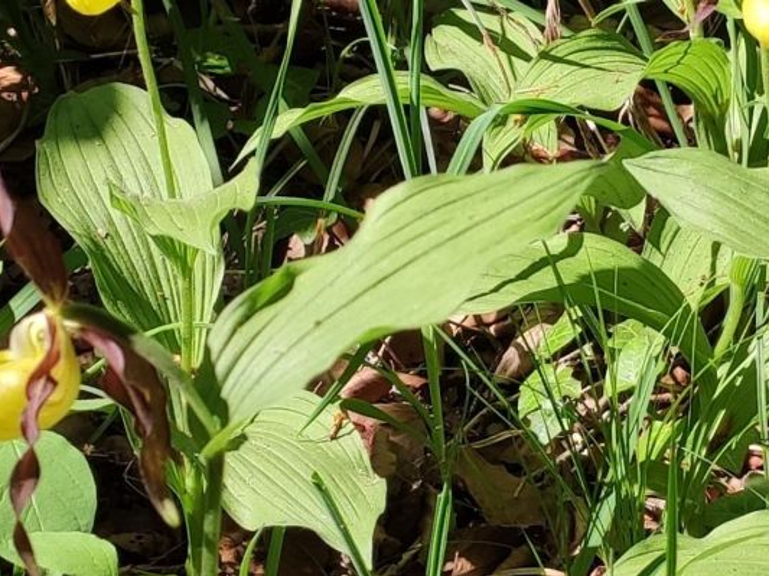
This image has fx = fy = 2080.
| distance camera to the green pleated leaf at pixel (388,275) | 46.9cm |
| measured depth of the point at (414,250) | 46.8cm |
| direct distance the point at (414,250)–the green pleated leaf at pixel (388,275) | 0.8cm |
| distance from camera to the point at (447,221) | 47.0cm |
